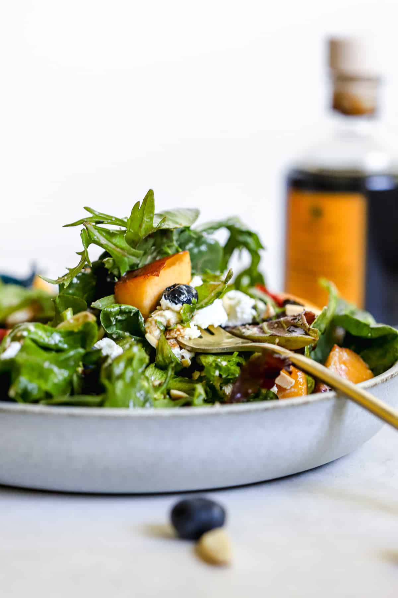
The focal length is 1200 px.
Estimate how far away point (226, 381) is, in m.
0.38
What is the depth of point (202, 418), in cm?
33.4
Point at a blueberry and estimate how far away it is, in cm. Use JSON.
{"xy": [196, 517], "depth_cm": 32.8}
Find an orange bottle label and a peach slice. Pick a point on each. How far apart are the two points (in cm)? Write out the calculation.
Orange bottle label: at (326, 244), depth ≈ 67.6 cm
Peach slice: at (153, 281), depth ≈ 39.4 cm
Difference in the image plane ≈ 9.0 cm
Depth difference = 67.6 − 39.4 = 28.2 cm
Straight-line distance = √(difference in the image plane² + depth difference²) = √(9.0² + 28.2²) = 29.6 cm
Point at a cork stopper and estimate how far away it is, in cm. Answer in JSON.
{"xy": [354, 74], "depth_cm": 62.3}
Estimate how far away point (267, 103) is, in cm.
90.1
